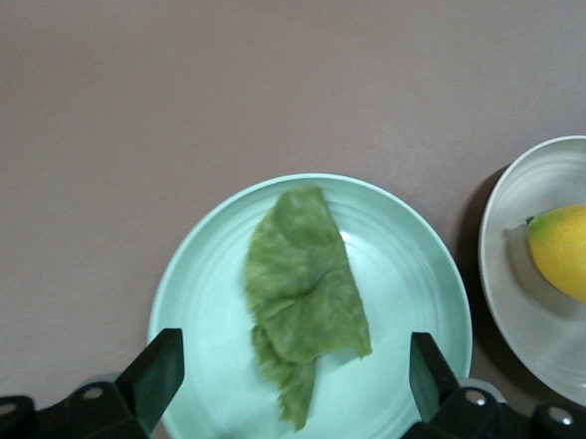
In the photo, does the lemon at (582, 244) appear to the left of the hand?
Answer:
No.
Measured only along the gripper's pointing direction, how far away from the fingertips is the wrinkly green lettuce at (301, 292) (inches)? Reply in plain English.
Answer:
The fingertips would draw level with the wrinkly green lettuce at (301, 292) after a forward move of 3.3 in.
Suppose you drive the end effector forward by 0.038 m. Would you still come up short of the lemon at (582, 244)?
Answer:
Yes.
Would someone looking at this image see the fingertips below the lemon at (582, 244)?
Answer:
Yes.
